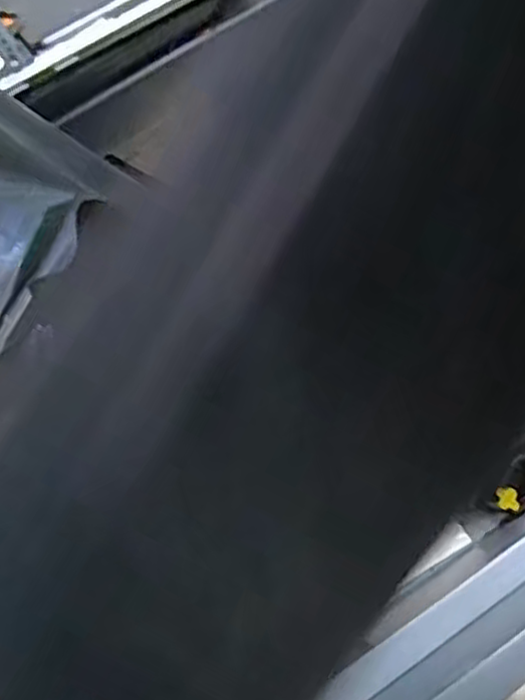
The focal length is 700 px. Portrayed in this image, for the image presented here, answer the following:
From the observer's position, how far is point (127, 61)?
0.912 feet

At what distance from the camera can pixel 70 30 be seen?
0.266 m

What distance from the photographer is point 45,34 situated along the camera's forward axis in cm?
26.6

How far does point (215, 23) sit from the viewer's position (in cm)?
29.1

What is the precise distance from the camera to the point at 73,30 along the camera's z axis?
266 millimetres

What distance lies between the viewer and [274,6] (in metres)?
0.302

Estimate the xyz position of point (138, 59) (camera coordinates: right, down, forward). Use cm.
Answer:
(-4.5, -10.5, 27.9)

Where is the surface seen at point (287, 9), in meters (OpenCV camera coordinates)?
(0.012, -0.135, 0.303)

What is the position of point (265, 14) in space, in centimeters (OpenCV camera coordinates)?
(0.3, -13.2, 30.2)

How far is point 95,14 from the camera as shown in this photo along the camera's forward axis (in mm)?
267

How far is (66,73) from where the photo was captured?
0.878ft

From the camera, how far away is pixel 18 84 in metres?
0.262
